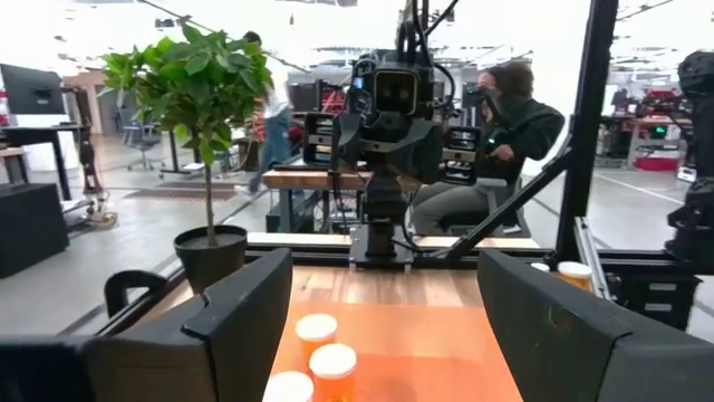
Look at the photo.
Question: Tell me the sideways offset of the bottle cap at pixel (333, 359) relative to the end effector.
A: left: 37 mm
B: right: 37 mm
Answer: A

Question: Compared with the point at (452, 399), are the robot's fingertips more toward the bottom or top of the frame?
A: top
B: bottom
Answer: A

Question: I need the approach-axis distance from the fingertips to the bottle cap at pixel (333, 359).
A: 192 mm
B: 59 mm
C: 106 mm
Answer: A

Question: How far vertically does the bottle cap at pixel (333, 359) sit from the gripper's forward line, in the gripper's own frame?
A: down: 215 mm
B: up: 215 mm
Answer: A

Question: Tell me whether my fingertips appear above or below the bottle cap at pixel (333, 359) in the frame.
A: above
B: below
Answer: A

